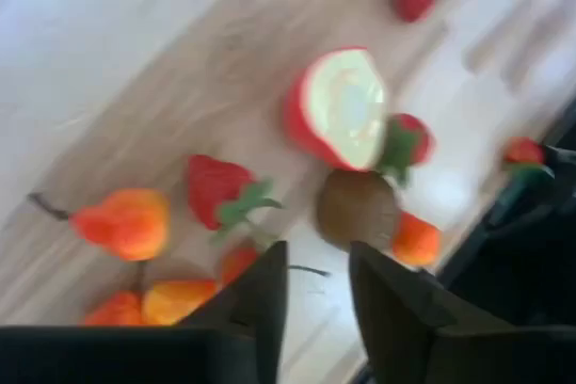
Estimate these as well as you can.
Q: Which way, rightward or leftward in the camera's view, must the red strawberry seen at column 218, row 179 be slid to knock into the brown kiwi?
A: rightward
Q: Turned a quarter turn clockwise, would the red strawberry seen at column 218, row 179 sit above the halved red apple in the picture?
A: yes
